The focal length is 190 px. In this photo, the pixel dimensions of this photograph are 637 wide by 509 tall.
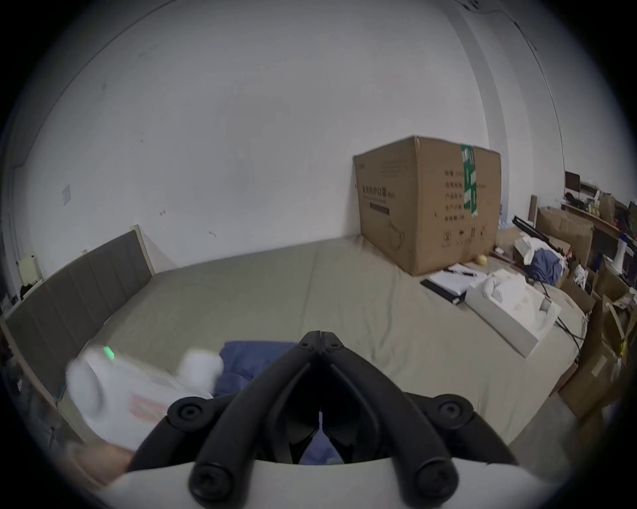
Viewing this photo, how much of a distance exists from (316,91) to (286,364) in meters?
1.259

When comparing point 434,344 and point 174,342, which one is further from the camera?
point 174,342

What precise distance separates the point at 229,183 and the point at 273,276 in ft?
2.046

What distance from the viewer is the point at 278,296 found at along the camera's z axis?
0.633 metres

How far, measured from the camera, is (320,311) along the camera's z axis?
20.91 inches

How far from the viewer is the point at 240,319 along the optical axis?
0.529m

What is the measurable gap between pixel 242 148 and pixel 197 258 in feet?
2.434

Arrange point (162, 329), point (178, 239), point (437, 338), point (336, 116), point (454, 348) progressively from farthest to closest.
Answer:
1. point (178, 239)
2. point (336, 116)
3. point (162, 329)
4. point (437, 338)
5. point (454, 348)

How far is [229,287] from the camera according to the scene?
28.58 inches

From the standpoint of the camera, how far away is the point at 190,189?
3.025 ft

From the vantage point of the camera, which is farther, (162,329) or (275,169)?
(275,169)

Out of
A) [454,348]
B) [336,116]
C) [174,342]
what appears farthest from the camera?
[336,116]

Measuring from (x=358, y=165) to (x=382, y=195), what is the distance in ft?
1.076

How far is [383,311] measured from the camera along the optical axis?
488 millimetres

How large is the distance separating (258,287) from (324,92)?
1124mm

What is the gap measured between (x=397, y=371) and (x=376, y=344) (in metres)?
0.087

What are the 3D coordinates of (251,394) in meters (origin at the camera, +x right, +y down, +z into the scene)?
(-0.024, 0.050, 0.053)

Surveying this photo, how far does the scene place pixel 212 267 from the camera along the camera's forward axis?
96.8cm

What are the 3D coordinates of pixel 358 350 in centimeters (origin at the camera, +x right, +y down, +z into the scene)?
(9.1, 21.4, 38.1)

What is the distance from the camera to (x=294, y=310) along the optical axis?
0.549 metres

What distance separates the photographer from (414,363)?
0.319 metres

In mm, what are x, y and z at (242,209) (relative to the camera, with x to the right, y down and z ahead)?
(-441, -267, 1027)

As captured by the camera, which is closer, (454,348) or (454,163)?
(454,348)
